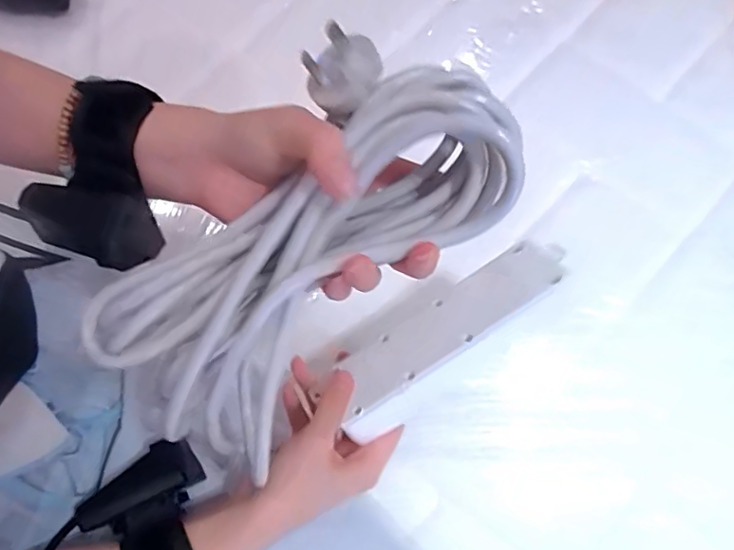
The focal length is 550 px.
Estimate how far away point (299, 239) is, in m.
0.223
